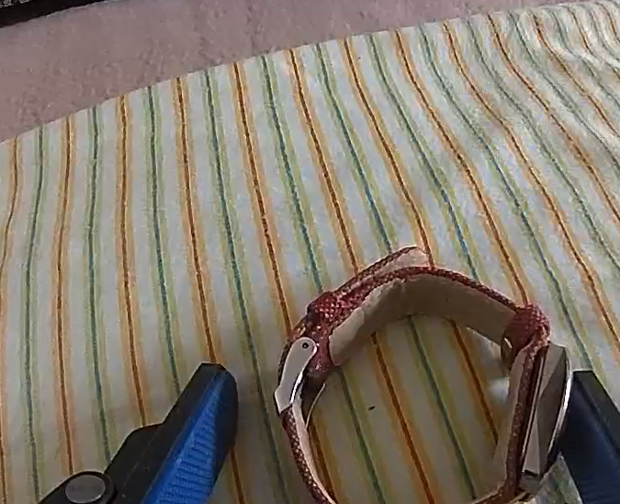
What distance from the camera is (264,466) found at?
114 millimetres

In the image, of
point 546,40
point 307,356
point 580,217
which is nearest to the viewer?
point 307,356

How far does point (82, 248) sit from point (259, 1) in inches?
5.00

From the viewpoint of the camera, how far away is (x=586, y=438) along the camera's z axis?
0.295 ft

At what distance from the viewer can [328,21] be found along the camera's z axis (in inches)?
7.95

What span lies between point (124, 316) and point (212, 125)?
0.213ft

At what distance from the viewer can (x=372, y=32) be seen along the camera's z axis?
19.7 centimetres

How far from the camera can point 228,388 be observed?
4.49 inches

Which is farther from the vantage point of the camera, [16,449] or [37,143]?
[37,143]

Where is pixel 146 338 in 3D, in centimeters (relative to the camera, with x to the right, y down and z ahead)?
(-3.9, 2.1, 13.1)

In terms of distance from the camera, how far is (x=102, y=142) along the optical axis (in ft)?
0.543

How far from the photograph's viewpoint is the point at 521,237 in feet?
0.456

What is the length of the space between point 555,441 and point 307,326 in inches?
2.10

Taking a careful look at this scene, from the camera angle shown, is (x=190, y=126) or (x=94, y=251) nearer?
(x=94, y=251)

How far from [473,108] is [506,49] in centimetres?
3.6

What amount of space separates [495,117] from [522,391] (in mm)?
94

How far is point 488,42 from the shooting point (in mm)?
184

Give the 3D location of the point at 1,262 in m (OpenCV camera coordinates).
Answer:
(-0.088, 0.004, 0.144)

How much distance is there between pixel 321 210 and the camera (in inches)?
5.83

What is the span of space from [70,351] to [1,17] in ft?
0.579

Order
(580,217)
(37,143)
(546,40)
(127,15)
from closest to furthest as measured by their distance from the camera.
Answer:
(580,217)
(37,143)
(546,40)
(127,15)

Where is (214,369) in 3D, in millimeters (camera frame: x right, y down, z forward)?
(-20, 24, 115)
